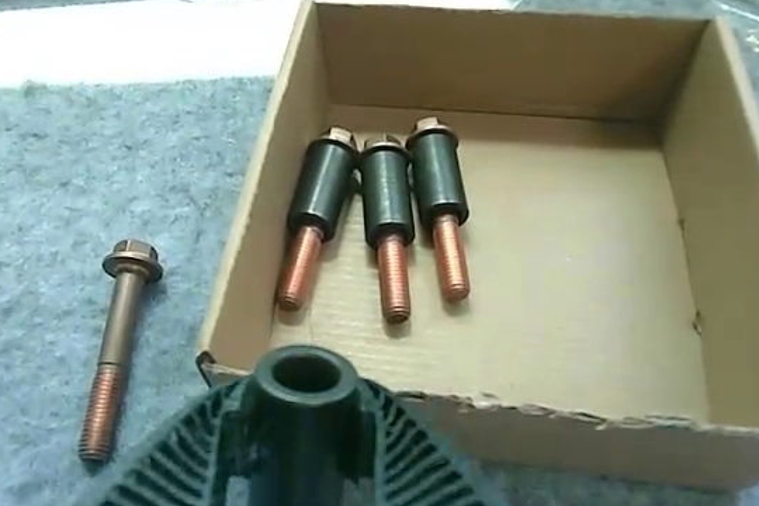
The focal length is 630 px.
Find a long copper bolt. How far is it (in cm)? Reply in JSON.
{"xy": [298, 271], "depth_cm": 22.0}
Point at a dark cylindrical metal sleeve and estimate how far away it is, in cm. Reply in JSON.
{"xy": [301, 398], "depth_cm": 10.4}
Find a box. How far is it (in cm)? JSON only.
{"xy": [605, 350], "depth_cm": 20.9}
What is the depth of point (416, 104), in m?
0.275
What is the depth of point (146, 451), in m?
0.095
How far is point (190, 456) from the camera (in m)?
0.098
